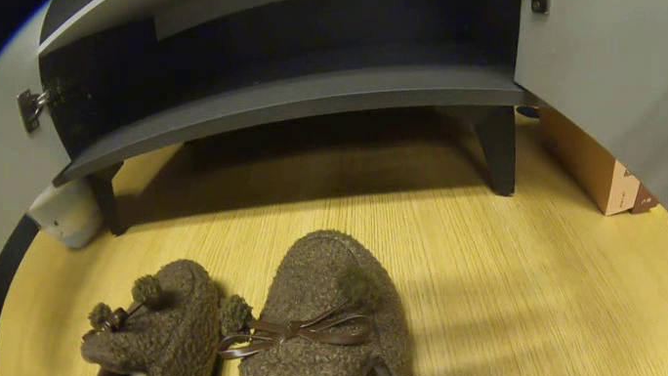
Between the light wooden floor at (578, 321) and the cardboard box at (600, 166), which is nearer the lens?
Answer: Looks like the light wooden floor.
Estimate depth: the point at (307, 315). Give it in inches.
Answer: Maybe 5.8 in.
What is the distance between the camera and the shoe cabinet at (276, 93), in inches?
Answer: Its depth is about 10.2 in.
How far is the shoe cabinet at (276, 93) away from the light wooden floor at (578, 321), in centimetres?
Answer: Estimated: 32.4 cm.
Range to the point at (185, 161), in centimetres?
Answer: It's 50.0 cm away.
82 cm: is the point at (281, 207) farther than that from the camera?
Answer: No.
